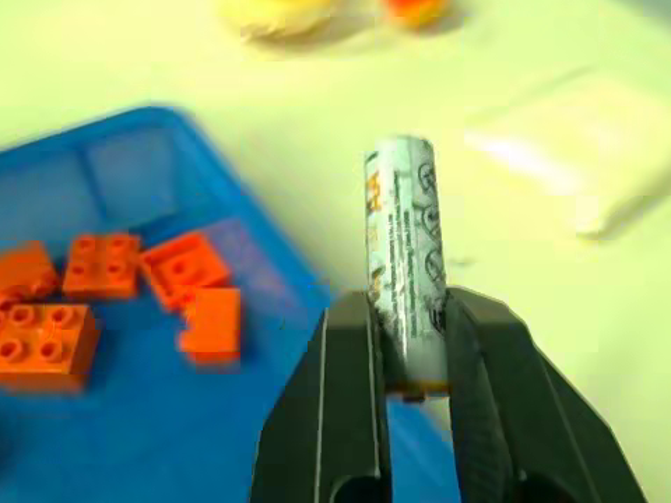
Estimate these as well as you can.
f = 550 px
Pushing the orange brick at (101, 270) to the battery moves it, in depth from the camera, closer
The side of the image the orange brick at (101, 270) must move toward to reach the battery is the right.
